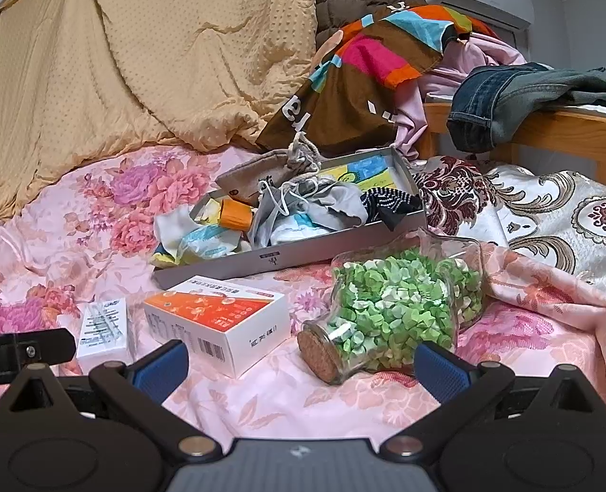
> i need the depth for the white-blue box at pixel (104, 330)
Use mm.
303 millimeters
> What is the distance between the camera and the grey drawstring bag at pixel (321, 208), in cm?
43.6 centimeters
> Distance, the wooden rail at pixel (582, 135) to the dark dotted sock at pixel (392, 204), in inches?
10.9 inches
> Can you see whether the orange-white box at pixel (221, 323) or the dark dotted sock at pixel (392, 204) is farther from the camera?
the dark dotted sock
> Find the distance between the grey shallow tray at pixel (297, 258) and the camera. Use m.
0.408 meters
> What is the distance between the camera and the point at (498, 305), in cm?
26.5 centimeters
